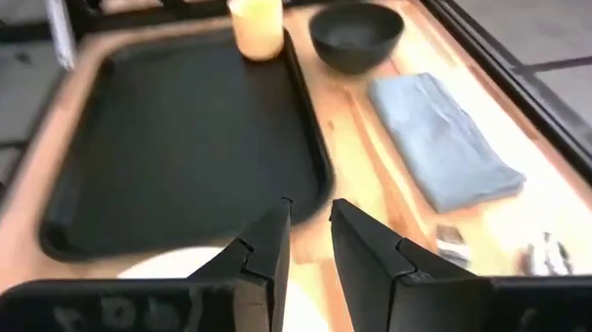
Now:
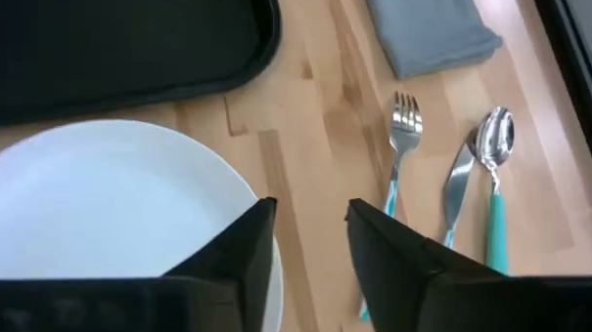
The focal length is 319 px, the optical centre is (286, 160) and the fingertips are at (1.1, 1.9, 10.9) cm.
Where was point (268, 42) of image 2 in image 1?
[325, 187]
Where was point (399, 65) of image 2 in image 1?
[437, 201]
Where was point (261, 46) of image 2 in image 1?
[320, 188]
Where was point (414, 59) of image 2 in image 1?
[449, 195]
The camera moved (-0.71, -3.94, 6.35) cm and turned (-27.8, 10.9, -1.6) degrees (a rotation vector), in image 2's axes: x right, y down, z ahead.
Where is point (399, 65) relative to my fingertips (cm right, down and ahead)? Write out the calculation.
Same point in image 1: (437, 201)
Lens distortion: small
With the camera's turn undone = (437, 201) rotated by (27.8, -10.9, 1.6) degrees = (374, 47)
Parallax in x = 374 − 399 = -25 px
Pixels from centre = 374 − 286 = 88 px
Depth = (focal length × move right − pixels from centre × move ahead) ÷ parallax = (319 × (-0.71) − 88 × 6.35) ÷ (-25) = (-226.49 − 558.8) ÷ (-25) = -785.29 ÷ (-25) = 31.4 cm
Right of the camera = (x − centre x) × depth ÷ focal length = (399 − 286) × 31.4 ÷ 319 = 11.1 cm
Down from the camera = (y − centre y) × depth ÷ focal length = (65 − 160) × 31.4 ÷ 319 = -9.4 cm
Offset = (right, down, depth) − fingertips = (11.1, -9.4, 31.4) − (1.1, 1.9, 10.9) = (10.0, -11.3, 20.5) cm
If I closed now, would that point be between the fingertips? no
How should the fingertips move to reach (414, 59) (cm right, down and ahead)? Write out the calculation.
Same point in image 1: (449, 195)
Lens distortion: small
With the camera's turn undone = (449, 195) rotated by (27.8, -10.9, 1.6) degrees = (386, 41)
Parallax in x = 386 − 414 = -28 px
Pixels from centre = 386 − 286 = 100 px
Depth = (focal length × move right − pixels from centre × move ahead) ÷ parallax = (319 × (-0.71) − 100 × 6.35) ÷ (-28) = (-226.49 − 635) ÷ (-28) = -861.49 ÷ (-28) = 30.8 cm
Right of the camera = (x − centre x) × depth ÷ focal length = (414 − 286) × 30.8 ÷ 319 = 12.4 cm
Down from the camera = (y − centre y) × depth ÷ focal length = (59 − 160) × 30.8 ÷ 319 = -9.8 cm
Offset = (right, down, depth) − fingertips = (12.4, -9.8, 30.8) − (1.1, 1.9, 10.9) = (11.3, -11.7, 19.9) cm
If I closed now, would that point be between the fingertips? no
